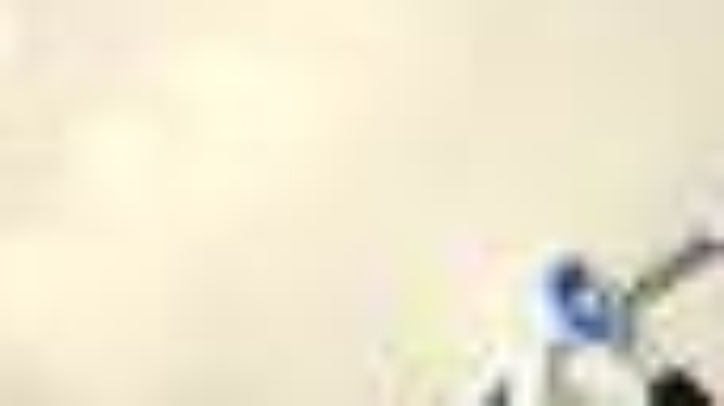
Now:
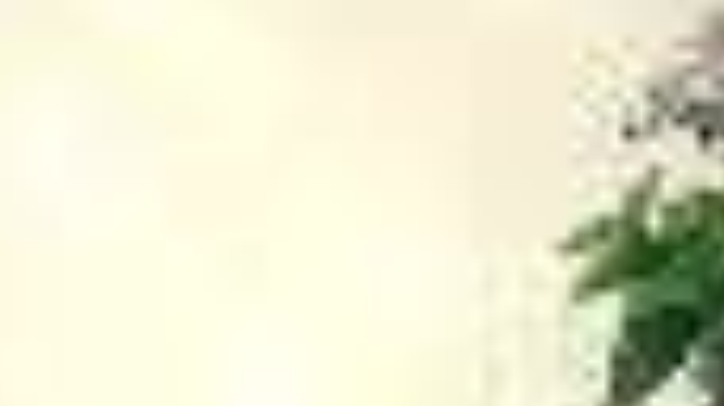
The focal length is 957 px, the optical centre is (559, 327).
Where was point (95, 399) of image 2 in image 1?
[208, 50]
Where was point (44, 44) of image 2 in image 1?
out of view
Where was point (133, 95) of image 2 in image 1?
out of view
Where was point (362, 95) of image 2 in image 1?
out of view
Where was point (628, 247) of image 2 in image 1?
out of view
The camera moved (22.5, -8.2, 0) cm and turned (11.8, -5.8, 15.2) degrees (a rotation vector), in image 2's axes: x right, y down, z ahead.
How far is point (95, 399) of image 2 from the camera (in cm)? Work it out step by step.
Same point in image 1: (208, 50)
Lens distortion: too large to triangulate
Estimated depth ≈ 105.5 cm
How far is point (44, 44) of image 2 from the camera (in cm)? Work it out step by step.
Same point in image 1: out of view, so can't triangulate
Estimated depth ≈ 82.2 cm
